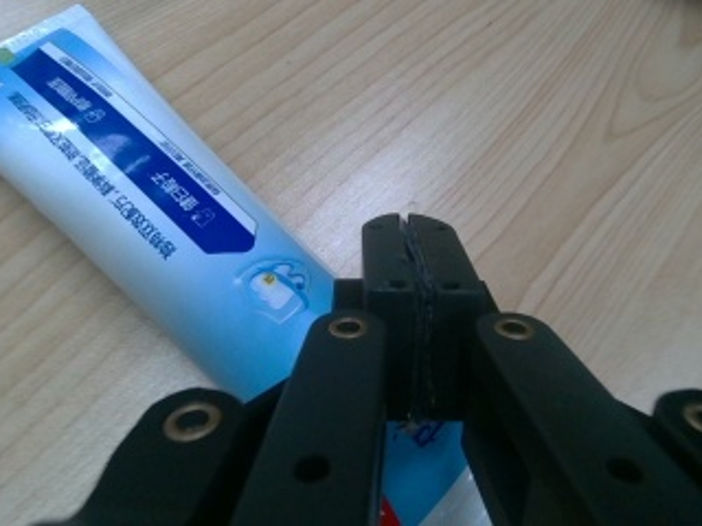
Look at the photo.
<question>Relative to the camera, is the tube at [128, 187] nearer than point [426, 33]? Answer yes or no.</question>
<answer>yes</answer>
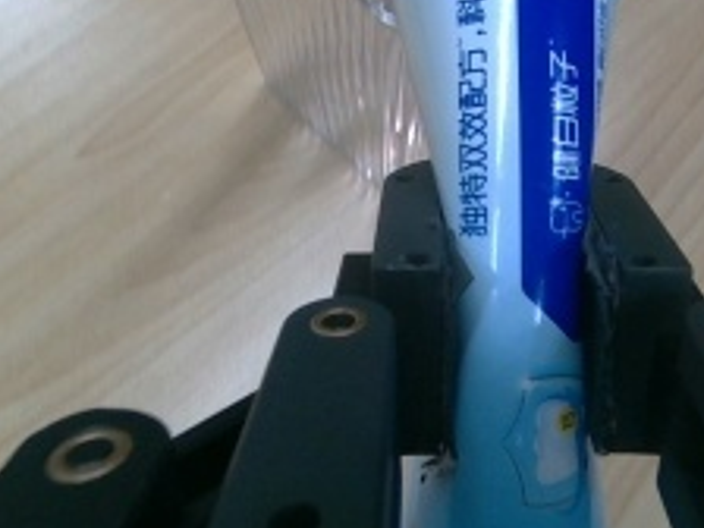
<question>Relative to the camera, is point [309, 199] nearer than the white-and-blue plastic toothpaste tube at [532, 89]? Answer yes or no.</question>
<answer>no</answer>
